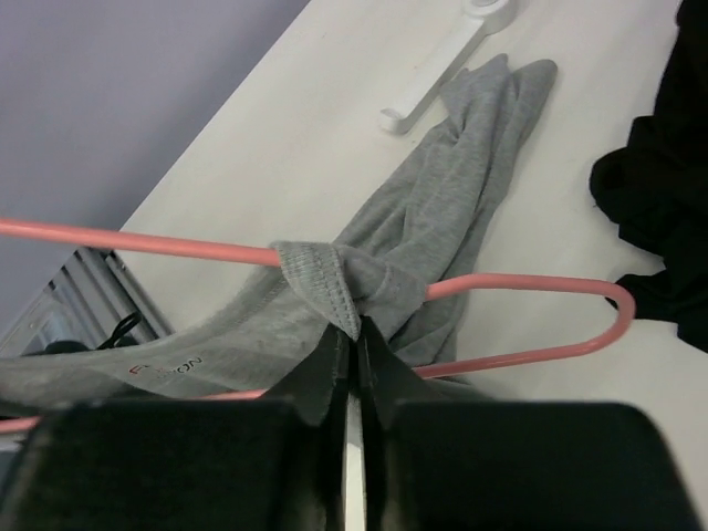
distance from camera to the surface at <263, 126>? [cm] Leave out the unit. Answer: 58.5
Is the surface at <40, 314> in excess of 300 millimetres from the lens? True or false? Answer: True
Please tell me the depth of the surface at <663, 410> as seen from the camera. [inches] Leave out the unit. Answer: 12.0
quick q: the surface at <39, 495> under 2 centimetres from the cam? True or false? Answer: False
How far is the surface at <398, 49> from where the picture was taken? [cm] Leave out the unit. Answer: 53.4
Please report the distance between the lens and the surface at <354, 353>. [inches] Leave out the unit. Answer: 4.5
